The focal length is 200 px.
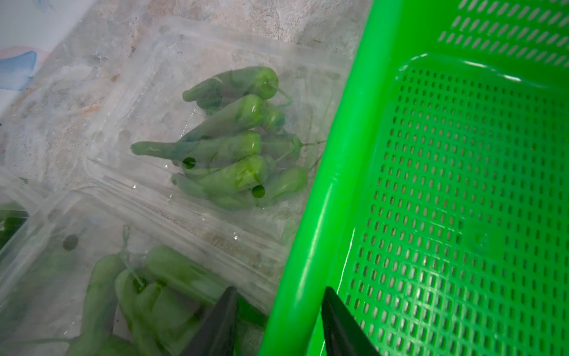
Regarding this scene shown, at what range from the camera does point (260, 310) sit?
15.8cm

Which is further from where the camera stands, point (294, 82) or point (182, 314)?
point (294, 82)

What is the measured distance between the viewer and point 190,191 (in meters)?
0.175

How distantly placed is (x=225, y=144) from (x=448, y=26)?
0.207 m

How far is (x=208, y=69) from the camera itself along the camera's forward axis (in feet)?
0.721

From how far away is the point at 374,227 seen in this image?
15.6 centimetres

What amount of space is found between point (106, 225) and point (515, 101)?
0.380 m

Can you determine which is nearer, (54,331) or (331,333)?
(331,333)

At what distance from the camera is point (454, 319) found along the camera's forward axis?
0.454ft

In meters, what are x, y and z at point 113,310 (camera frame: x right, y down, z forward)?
(-0.125, 0.090, 0.149)

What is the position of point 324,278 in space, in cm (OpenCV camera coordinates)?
(1.8, 3.7, 8.2)

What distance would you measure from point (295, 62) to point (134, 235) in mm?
223

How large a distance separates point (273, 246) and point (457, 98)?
0.204m

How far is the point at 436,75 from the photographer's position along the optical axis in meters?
0.184

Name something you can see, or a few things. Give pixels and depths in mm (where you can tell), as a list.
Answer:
- clear container (129, 101)
- bright green basket (310, 246): 78 mm

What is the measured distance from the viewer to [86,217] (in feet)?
0.619

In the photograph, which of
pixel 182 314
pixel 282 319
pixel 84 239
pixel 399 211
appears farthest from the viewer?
pixel 84 239

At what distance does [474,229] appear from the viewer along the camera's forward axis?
0.496 feet
